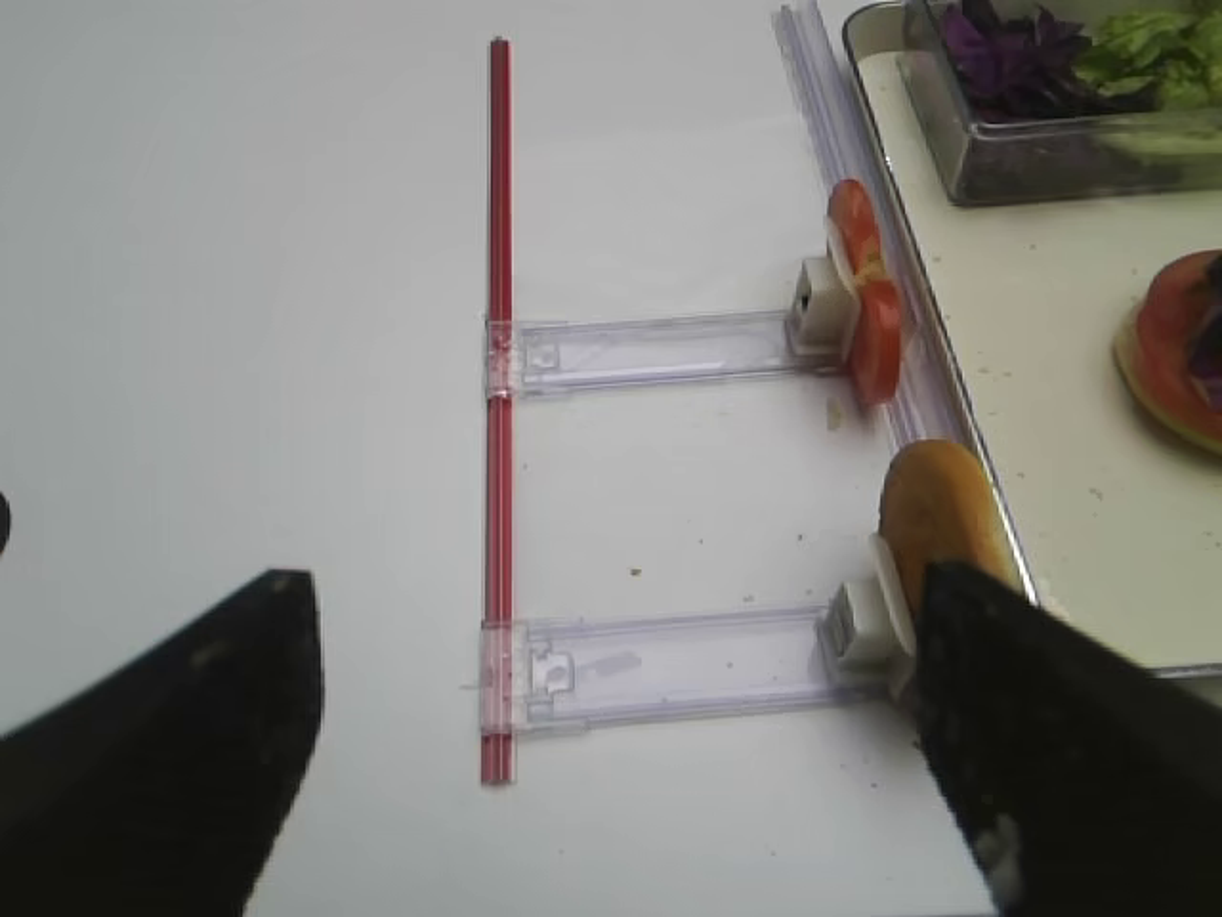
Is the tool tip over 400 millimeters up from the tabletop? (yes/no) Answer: No.
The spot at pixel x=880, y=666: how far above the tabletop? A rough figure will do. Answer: 21 millimeters.
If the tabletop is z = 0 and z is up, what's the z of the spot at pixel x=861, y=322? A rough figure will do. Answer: 46 millimeters.
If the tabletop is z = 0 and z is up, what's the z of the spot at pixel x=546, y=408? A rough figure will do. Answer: 0 millimeters.
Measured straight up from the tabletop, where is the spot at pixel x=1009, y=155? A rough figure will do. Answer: 27 millimeters.
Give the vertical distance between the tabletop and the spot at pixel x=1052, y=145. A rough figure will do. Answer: 31 millimeters.
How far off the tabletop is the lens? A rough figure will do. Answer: 326 millimeters.
